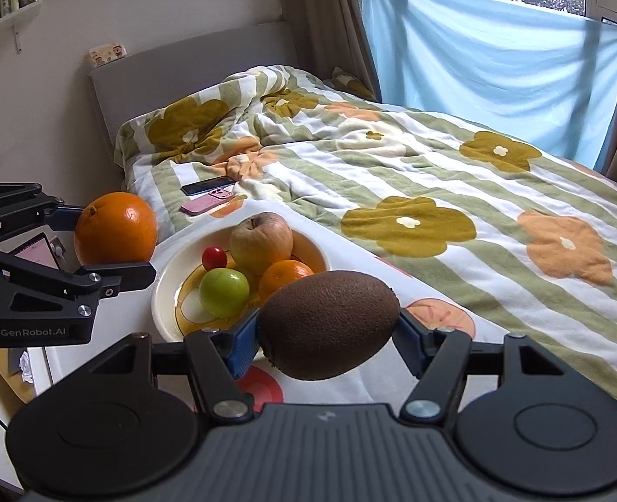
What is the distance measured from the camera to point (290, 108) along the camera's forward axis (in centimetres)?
121.2

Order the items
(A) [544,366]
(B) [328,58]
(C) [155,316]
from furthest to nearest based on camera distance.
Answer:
(B) [328,58] → (C) [155,316] → (A) [544,366]

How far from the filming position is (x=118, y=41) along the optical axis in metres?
0.951

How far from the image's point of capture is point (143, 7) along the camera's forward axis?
95.4cm

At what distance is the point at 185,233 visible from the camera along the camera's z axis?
0.455 metres

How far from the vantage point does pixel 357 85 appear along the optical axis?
155.1 centimetres

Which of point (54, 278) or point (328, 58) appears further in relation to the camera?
point (328, 58)

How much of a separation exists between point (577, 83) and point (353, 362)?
4.944 ft

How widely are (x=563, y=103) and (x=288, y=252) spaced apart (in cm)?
139.8

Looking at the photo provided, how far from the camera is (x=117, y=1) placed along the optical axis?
856 mm

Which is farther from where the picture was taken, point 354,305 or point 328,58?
point 328,58

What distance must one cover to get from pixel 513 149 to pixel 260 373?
42.27 inches

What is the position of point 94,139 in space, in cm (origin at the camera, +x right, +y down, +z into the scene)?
(-87.5, -43.8, 106.2)

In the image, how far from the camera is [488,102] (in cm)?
121.7

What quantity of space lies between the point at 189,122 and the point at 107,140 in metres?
0.411

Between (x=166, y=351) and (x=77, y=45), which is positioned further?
(x=77, y=45)

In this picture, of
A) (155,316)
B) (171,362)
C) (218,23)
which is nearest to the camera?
(171,362)

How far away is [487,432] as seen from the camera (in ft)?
0.153

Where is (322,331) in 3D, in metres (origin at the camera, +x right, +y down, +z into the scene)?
(0.005, 0.029, 0.116)

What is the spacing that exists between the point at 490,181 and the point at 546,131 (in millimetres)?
669

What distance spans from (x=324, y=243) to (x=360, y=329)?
30.9 cm

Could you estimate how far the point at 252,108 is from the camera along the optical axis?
113.7 cm

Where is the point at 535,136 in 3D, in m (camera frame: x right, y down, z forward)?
(1.008, -0.504, 1.136)
